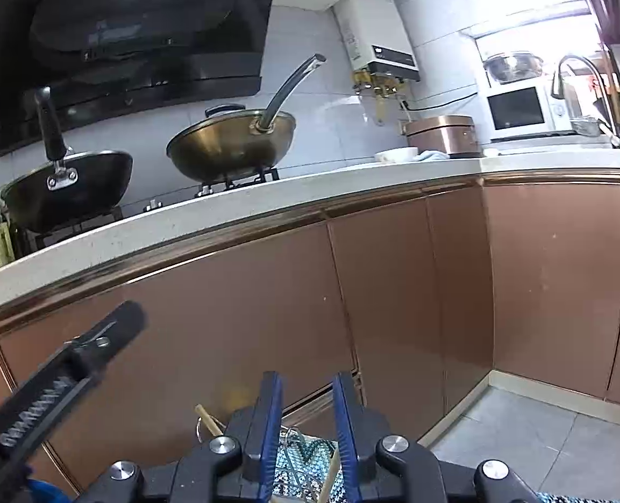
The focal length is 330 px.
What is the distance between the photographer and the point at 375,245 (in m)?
0.639

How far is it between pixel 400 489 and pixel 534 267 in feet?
3.211

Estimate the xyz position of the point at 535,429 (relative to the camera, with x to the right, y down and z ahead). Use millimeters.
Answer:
(712, 523, 739)

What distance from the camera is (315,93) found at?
1.249 metres

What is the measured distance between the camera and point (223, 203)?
0.461 meters

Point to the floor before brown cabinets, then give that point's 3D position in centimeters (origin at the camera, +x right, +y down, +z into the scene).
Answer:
[500,439], at (59.2, 54.9, 76.4)

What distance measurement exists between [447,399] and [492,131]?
45.41 inches

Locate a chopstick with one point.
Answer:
(323, 490)

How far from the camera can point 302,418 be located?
1.776 feet

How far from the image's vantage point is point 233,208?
47.0cm

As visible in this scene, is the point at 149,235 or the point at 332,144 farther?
the point at 332,144

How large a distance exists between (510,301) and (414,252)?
18.15 inches

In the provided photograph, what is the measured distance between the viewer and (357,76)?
132.2cm

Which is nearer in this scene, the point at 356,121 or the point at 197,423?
the point at 197,423

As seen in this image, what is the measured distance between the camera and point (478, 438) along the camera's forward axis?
80.0 centimetres

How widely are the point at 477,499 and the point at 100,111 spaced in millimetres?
1100

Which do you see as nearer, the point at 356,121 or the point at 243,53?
the point at 243,53

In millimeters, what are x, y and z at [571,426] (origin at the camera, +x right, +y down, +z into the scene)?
(830, 506, 680)

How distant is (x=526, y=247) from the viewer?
0.816m
